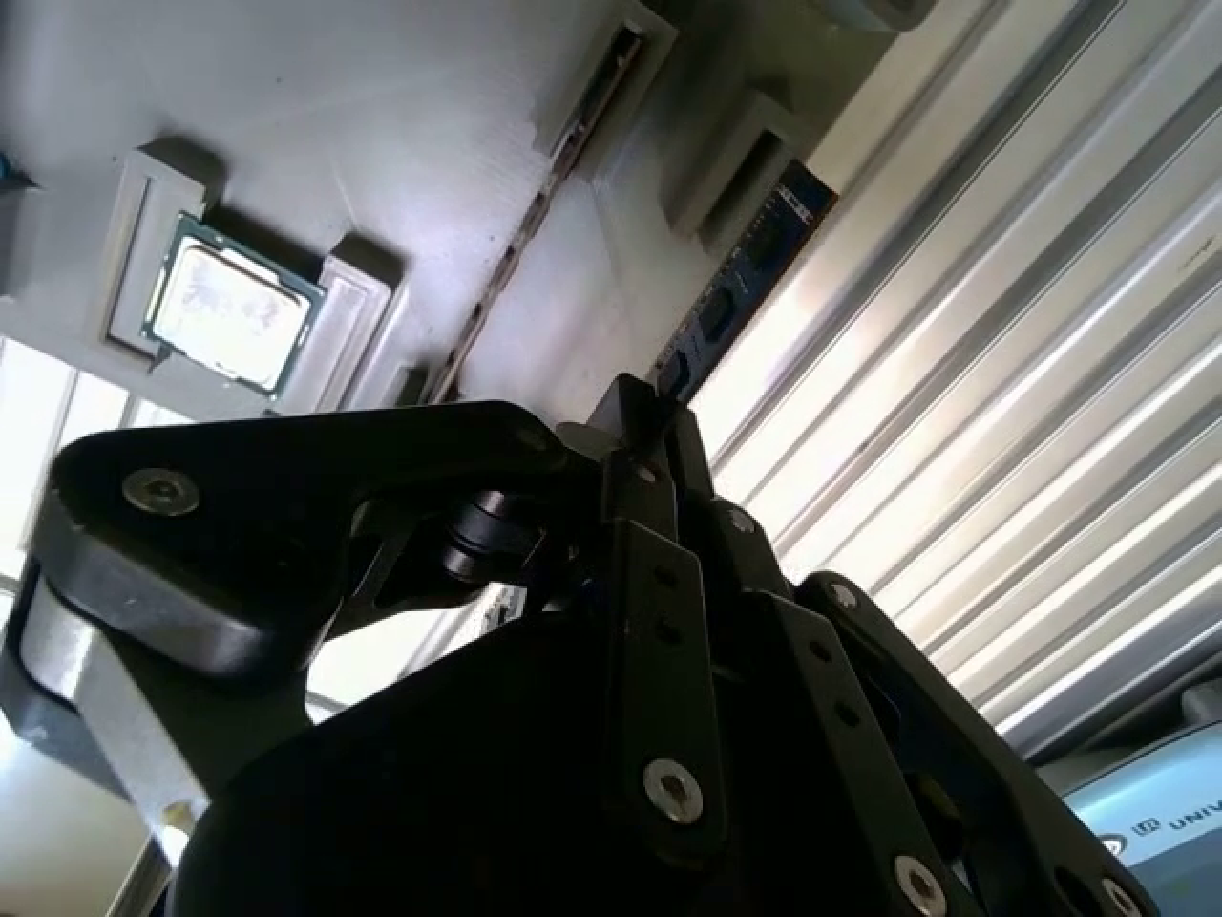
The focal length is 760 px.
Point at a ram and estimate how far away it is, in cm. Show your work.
Position in the image: (743, 281)
Endpoints: (662, 389), (815, 179)
Size in pixels = √((815 − 662)² + (389 − 179)²) = 260 px
Actual size ≈ 4.9 cm
Distance = focal length × actual size ÷ size in pixels = 760 × 4.9 ÷ 260 = 14.3 cm
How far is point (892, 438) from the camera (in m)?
0.234
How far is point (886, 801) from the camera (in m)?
0.070
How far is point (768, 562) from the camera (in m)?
0.116
